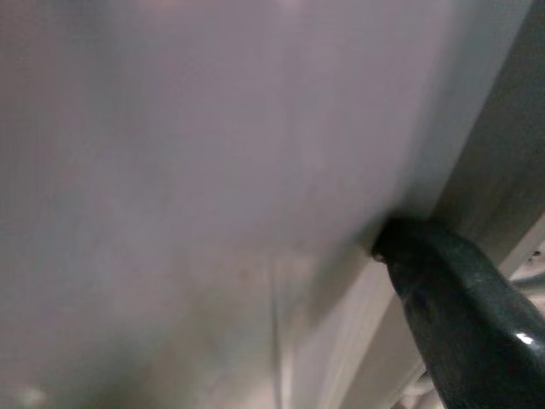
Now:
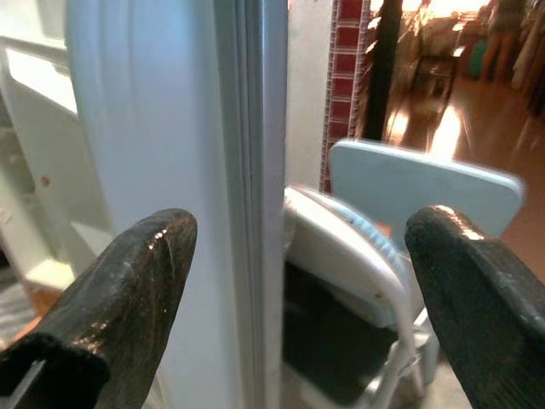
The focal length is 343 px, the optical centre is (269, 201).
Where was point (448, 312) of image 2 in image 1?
on the gripper
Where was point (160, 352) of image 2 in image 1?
on the gripper
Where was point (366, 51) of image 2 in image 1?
out of view
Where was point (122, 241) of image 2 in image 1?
on the gripper
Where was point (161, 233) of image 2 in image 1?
on the gripper
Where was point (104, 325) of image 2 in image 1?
on the gripper
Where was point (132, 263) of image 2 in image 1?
on the gripper
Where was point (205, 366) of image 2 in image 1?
out of view
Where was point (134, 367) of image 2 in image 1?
on the gripper
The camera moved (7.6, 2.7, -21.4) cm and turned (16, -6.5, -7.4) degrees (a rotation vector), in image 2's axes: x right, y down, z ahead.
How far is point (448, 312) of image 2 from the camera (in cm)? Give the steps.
Match in image 1: it moves with the camera, so can't triangulate
Depth by eye: about 7.8 cm
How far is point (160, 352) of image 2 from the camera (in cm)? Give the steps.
Match in image 1: it moves with the camera, so can't triangulate
Depth by eye: about 7.6 cm
